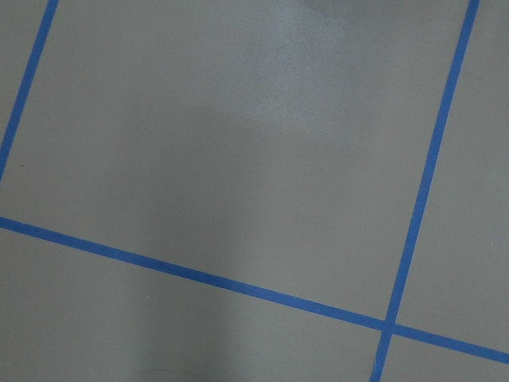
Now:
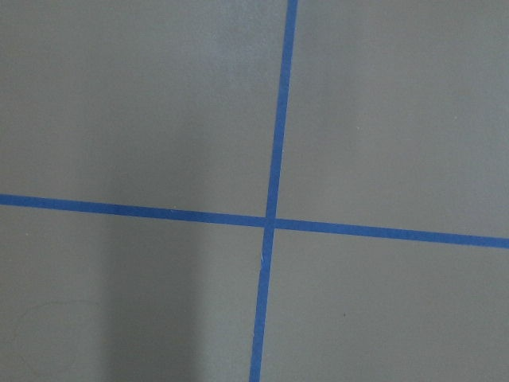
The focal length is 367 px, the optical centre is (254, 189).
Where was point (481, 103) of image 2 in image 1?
out of view
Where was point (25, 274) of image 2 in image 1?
[129, 325]
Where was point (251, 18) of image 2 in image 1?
[391, 103]
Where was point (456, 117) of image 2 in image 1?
out of view
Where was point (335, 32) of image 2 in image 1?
[473, 129]
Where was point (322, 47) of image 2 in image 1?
[458, 143]
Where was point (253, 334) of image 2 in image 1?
out of view
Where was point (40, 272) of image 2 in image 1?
[144, 325]
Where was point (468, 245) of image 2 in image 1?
out of view
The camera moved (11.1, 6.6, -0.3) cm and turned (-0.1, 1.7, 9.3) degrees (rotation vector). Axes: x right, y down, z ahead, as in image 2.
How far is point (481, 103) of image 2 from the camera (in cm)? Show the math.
In image 1: out of view, so can't triangulate
Depth: about 37.3 cm
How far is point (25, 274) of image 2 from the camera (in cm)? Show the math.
In image 1: (129, 325)
Lens distortion: small
With the camera's turn undone = (129, 325) rotated by (0.1, -1.7, -9.3) degrees = (141, 345)
Disparity in x = 141 - 25 = 116 px
Pixels from centre = 141 - 254 = -113 px
Depth = (focal length * move right - pixels from centre * move ahead) / disparity = (367 * 11.1 - (-113) * (-0.3)) / 116 = (4073.7 - 33.9) / 116 = 4039.8 / 116 = 34.8 cm
